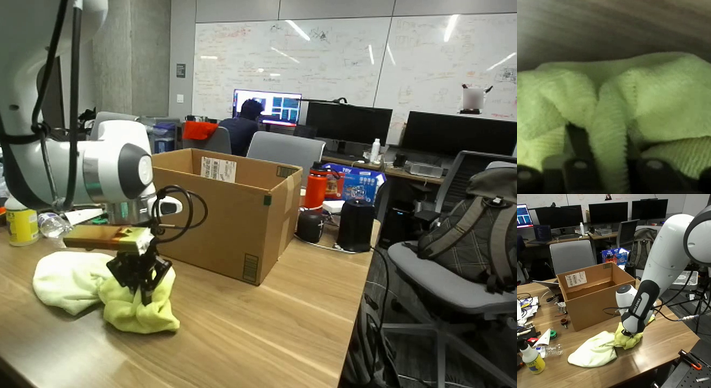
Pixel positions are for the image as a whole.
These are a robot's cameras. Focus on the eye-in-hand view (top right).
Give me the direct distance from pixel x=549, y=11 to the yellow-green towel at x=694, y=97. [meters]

approx 0.086 meters

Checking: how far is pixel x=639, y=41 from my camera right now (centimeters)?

Roughly 21.3 centimeters from the viewpoint.

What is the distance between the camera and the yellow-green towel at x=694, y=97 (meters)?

The camera is 0.169 meters from the yellow-green towel at x=694, y=97.

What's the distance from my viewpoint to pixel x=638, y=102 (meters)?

Maybe 0.168 meters.

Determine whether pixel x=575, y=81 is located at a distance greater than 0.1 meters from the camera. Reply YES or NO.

YES.

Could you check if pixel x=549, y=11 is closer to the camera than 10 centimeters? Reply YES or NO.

NO.

